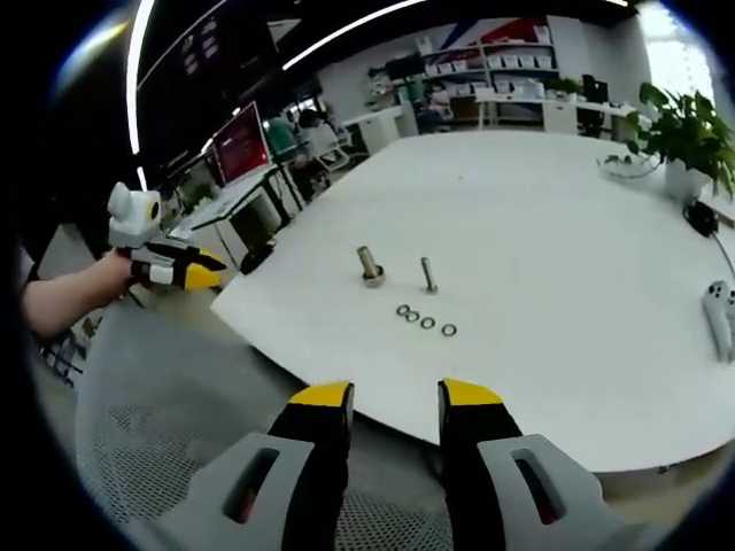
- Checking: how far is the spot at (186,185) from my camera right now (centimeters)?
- Estimated at 267.3 centimeters.
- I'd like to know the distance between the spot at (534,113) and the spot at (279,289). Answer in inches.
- Looks like 191.1 inches.
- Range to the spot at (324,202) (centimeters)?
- About 74.2 centimeters.
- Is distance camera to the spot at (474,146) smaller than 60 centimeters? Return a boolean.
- false
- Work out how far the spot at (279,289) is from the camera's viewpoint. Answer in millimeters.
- Around 465 millimeters.
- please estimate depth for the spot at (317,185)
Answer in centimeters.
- About 243.3 centimeters from the camera.
